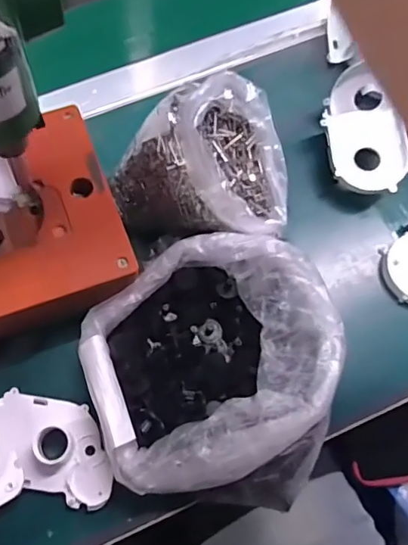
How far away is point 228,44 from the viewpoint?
0.505m

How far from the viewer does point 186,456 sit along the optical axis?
12.48 inches

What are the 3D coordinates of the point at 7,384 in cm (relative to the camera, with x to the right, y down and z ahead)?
(-17.9, 10.2, 42.3)

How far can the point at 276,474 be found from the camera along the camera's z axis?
35.1 cm

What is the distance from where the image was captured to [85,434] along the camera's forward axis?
357mm

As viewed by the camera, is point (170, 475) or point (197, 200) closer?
point (170, 475)

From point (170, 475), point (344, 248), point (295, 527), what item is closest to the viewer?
point (170, 475)

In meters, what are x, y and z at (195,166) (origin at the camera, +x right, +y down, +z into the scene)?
(-0.008, -0.074, 0.357)

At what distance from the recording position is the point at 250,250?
37.5cm

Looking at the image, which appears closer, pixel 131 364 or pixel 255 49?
pixel 131 364

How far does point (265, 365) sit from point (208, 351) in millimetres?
50

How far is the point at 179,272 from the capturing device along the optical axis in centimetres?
40.1

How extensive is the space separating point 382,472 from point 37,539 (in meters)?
0.359

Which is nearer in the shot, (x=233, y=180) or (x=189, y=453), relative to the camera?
(x=189, y=453)

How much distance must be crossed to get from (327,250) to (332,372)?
131 millimetres

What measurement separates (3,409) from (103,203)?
17.2 centimetres

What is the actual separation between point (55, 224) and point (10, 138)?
0.092 metres

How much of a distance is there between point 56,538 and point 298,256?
0.274m

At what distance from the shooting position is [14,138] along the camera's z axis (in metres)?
0.269

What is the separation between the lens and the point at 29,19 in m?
0.226

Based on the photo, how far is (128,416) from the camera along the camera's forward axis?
1.087 ft

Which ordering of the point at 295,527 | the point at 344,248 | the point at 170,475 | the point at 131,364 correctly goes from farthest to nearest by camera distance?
the point at 295,527 > the point at 344,248 > the point at 131,364 > the point at 170,475

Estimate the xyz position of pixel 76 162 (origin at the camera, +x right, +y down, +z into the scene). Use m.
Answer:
(-0.098, -0.084, 0.374)
